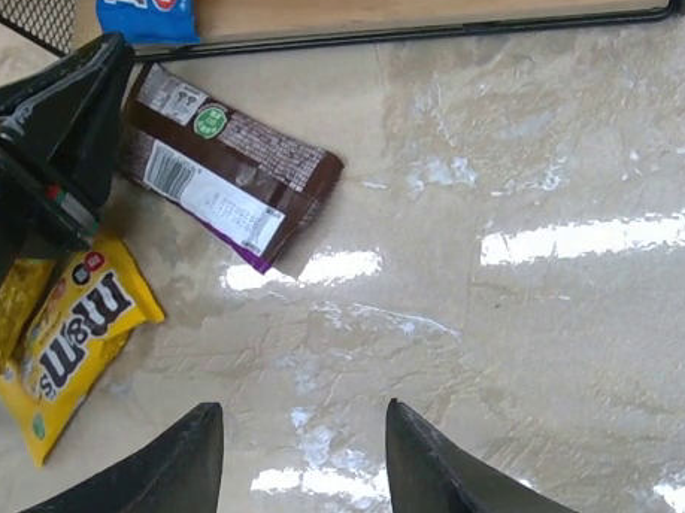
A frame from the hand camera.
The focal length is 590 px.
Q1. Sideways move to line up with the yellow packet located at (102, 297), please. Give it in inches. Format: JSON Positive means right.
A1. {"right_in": -4.2}

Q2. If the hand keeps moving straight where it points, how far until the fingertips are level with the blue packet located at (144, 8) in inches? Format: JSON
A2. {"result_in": 8.7}

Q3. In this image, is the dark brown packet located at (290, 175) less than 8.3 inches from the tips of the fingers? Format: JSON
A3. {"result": true}

